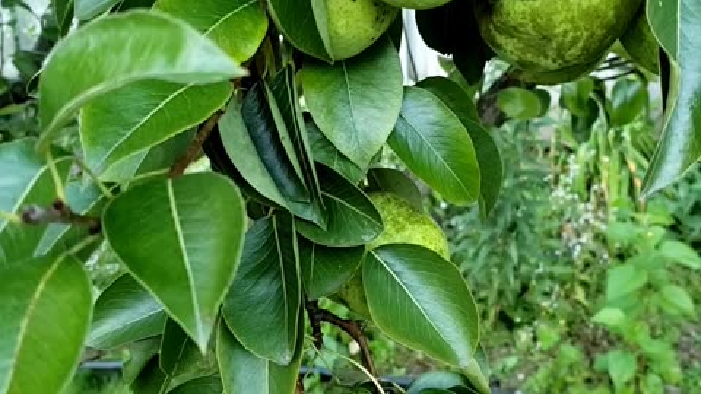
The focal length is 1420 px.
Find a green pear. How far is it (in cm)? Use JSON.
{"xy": [395, 234], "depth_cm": 78.7}
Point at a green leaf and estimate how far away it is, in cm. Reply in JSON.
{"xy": [124, 62], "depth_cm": 50.9}
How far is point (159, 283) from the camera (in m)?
0.519
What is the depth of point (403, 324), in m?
0.728
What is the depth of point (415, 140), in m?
0.759
